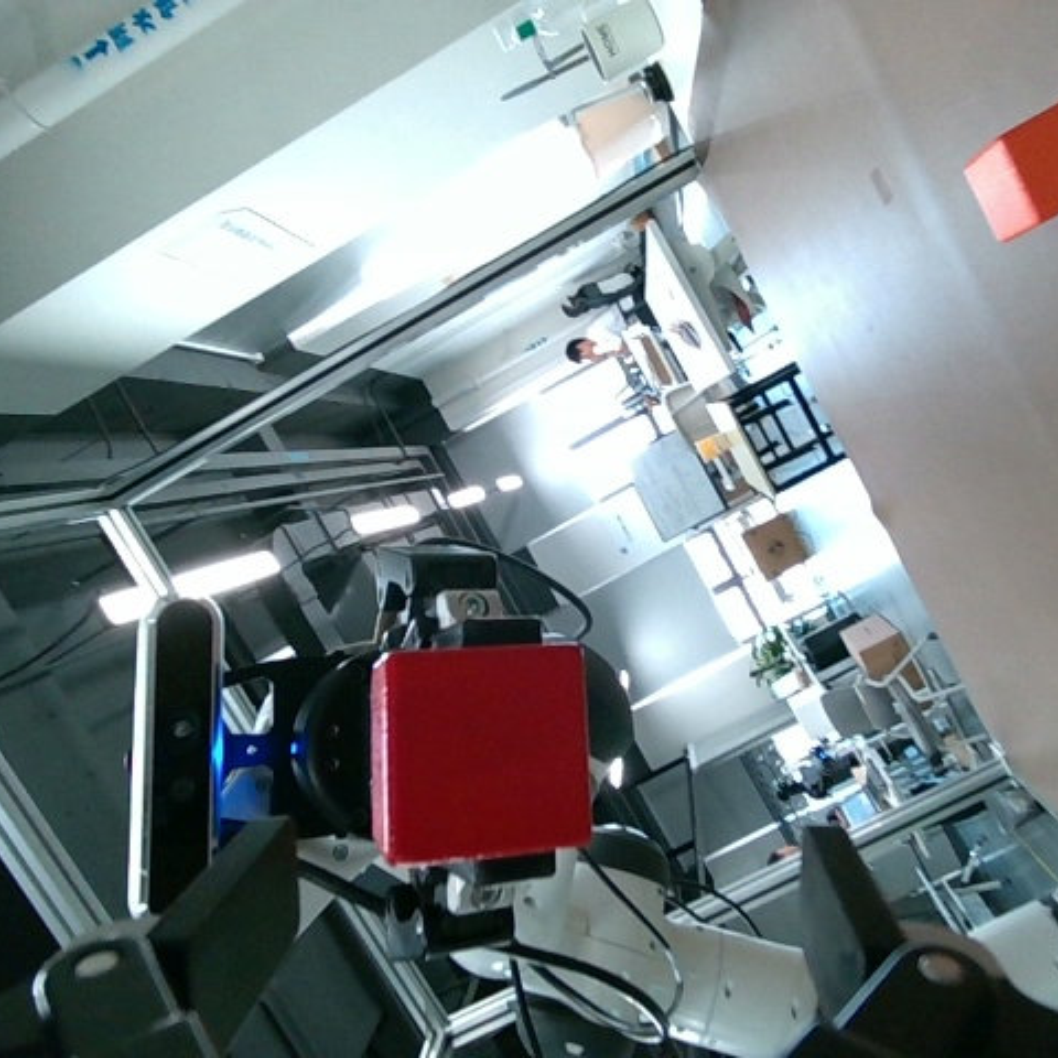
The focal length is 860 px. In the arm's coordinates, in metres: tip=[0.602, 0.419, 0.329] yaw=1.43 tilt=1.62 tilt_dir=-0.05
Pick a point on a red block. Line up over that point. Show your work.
Red block: pixel (1056, 159)
Going straight down, the gripper lands: right of the image
Error right in the image ≈ -0.045 m
Error up in the image ≈ -0.317 m
Image right, in the arm's axes = (cos(yaw), sin(yaw)) = (cos(1.43), sin(1.43)) = (0.140, 0.990)
Image up, in the arm's axes = (-sin(yaw), cos(yaw)) = (-0.990, 0.140)
Move = error right × image right + error up × image up = -0.045 × (0.140, 0.990) + (-0.317) × (-0.990, 0.140) = (0.308, -0.089) m
Goal = tip + move = (0.602, 0.419) + (0.308, -0.089) = (0.910, 0.330) m
Distance to move = √(0.308² + (-0.089)²) = 0.321 m
Lined up before the move (within 0.02 m)? 0.321 ≥ 0.02, so no
